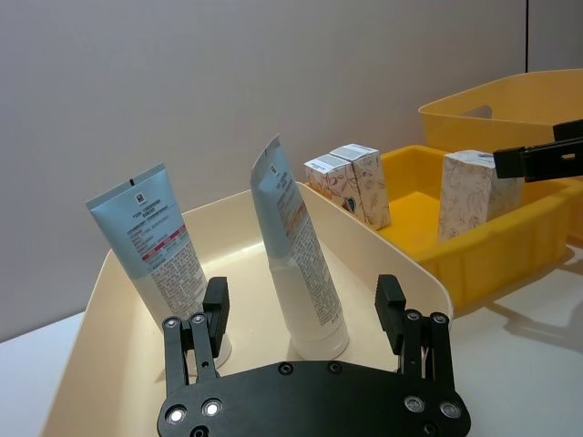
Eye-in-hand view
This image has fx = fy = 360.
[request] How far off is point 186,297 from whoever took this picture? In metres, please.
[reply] 0.285
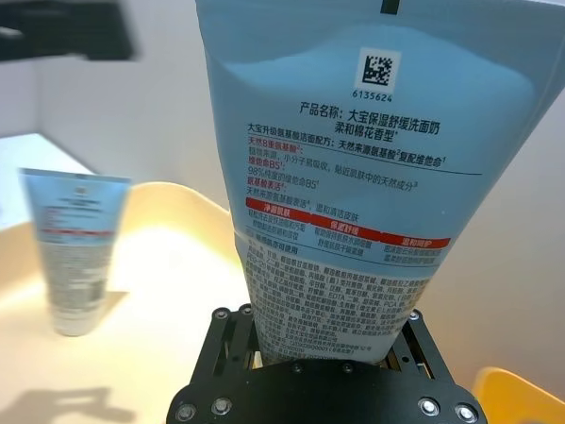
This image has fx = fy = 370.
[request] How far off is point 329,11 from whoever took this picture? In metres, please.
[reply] 0.067
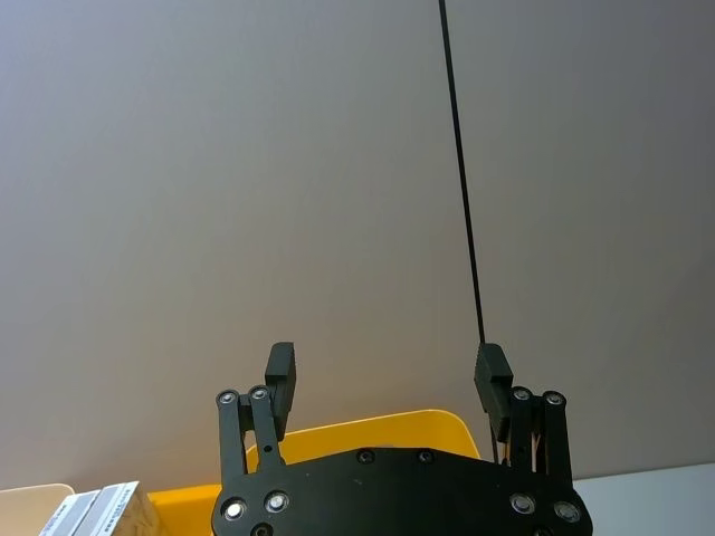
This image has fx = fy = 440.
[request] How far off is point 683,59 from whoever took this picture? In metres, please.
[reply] 0.295
